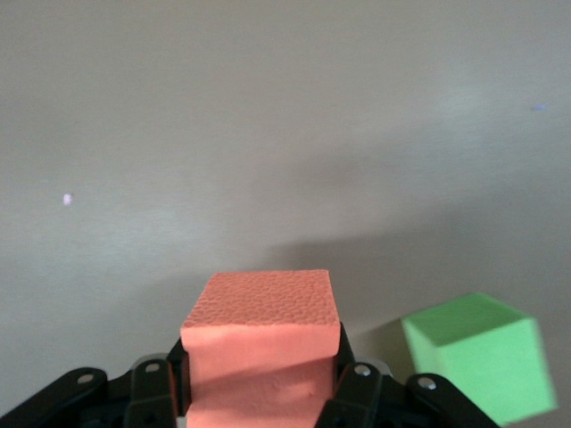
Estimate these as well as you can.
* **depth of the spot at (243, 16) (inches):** 10
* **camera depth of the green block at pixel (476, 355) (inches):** 8
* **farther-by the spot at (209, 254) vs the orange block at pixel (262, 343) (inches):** 5
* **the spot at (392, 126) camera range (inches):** 10
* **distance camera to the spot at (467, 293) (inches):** 10
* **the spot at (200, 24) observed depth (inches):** 10
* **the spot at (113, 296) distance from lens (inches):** 10
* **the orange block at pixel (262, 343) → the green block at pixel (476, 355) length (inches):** 6
